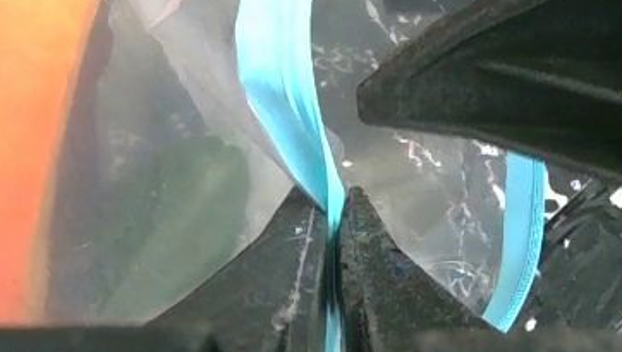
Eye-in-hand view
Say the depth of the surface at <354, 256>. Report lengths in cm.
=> It's 10.3 centimetres away.
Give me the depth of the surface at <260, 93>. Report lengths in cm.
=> 11.7 centimetres from the camera.
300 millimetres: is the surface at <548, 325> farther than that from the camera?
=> Yes.
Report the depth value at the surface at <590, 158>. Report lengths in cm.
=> About 16.7 centimetres.
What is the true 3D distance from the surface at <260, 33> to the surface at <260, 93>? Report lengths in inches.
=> Close to 0.4 inches.
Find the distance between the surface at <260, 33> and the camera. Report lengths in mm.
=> It's 115 millimetres away.
